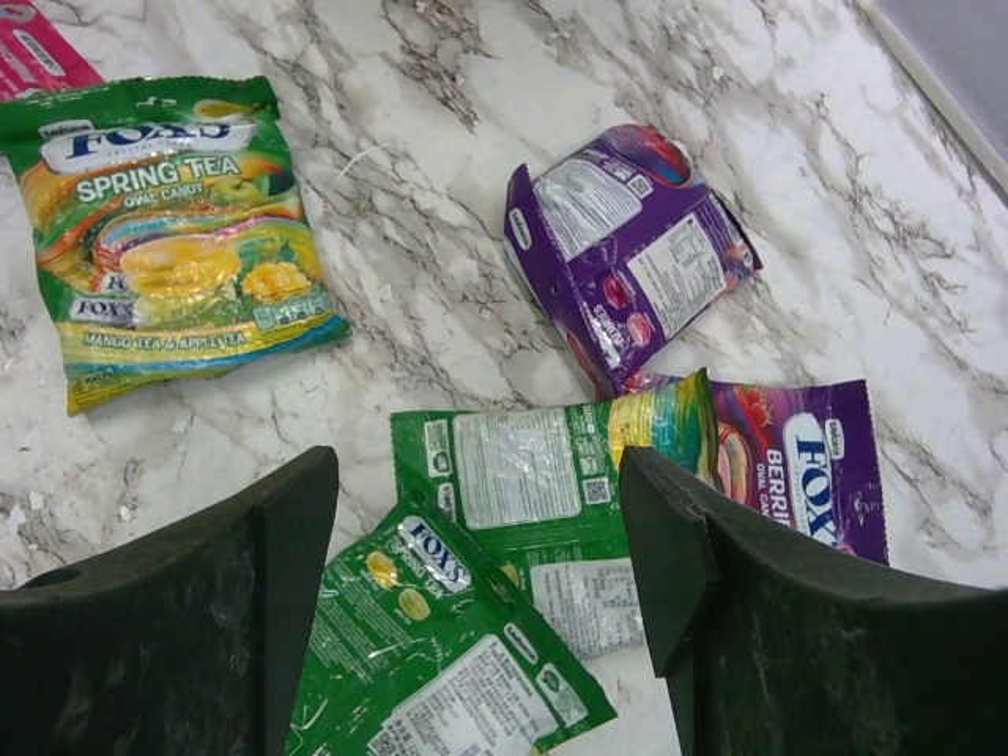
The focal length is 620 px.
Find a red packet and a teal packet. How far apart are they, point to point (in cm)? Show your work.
Red packet: pixel (40, 62), depth ≈ 31.7 cm
Teal packet: pixel (526, 479), depth ≈ 30.2 cm
Gap across the image ≈ 32.8 cm
Depth gap = 31.7 - 30.2 = 1.5 cm
Total distance = √(gap across the image² + depth gap²) = √(32.8² + 1.5²) = 32.8 cm
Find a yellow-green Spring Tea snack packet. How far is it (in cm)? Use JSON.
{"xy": [180, 268], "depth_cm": 29.0}
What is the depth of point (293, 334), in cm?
29.9
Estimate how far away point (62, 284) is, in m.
0.280
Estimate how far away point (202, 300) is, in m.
0.289
